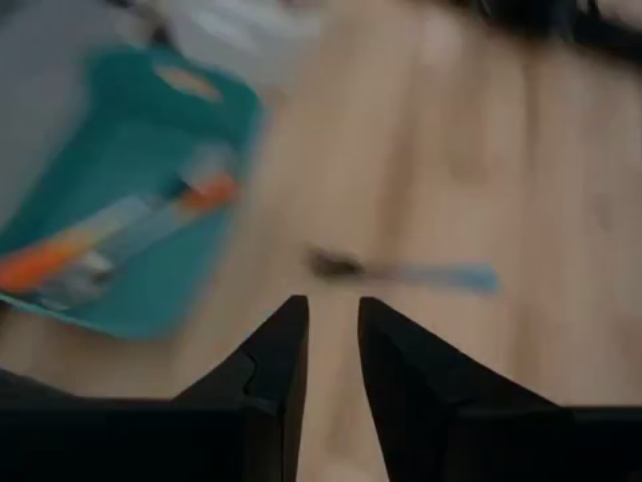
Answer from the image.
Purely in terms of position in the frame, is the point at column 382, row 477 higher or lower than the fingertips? In the frame, the point at column 382, row 477 appears lower than the fingertips.
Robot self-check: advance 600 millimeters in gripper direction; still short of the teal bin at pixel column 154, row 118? no
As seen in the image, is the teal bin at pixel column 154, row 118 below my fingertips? No.
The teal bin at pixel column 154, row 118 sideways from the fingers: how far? Around 13.6 centimeters to the left.
